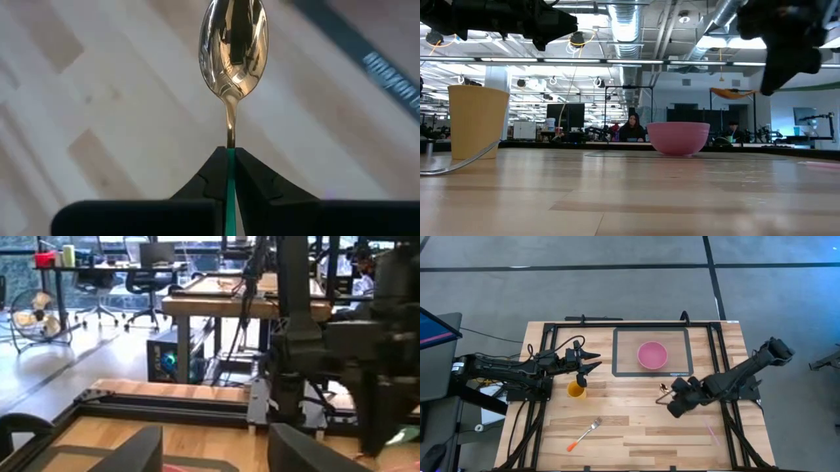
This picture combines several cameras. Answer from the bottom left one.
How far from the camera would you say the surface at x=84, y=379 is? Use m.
I'd say 3.605 meters.
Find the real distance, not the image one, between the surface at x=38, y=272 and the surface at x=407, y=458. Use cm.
~505.1 centimeters
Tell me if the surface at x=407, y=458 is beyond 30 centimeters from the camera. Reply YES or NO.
YES
